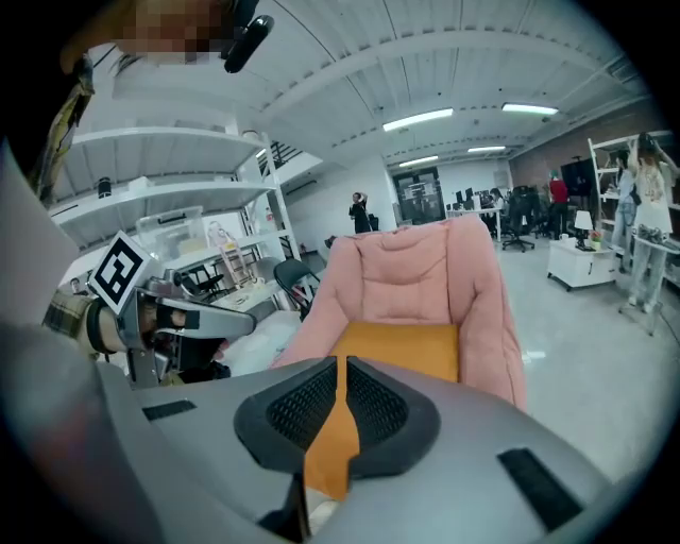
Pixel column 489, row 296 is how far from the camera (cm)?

32.8 centimeters

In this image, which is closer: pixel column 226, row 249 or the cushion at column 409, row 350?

the cushion at column 409, row 350

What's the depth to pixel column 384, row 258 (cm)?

63.7 centimeters

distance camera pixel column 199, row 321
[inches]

5.0 inches

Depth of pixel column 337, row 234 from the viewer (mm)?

4968 millimeters

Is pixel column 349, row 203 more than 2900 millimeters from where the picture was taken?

yes

